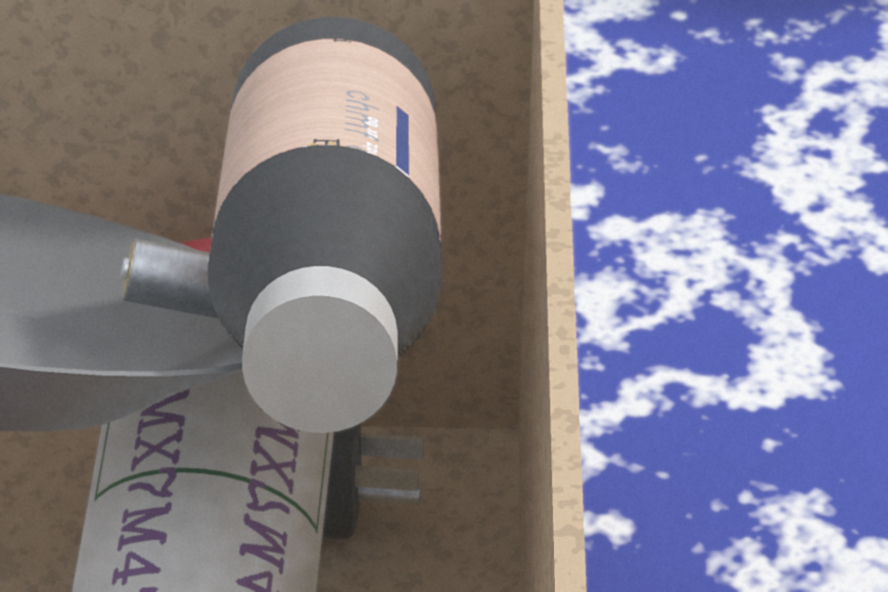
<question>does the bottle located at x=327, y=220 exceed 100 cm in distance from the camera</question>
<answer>no</answer>
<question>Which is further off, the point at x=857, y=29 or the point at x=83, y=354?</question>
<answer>the point at x=857, y=29</answer>
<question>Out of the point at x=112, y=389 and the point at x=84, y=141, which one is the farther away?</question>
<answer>the point at x=84, y=141</answer>
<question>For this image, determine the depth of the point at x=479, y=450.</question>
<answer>approximately 74.0 cm</answer>
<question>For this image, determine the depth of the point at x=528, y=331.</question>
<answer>approximately 65.8 cm</answer>
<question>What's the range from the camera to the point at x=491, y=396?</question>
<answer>approximately 74.0 cm</answer>
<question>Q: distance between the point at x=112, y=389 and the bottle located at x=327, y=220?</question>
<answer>approximately 5.6 cm</answer>
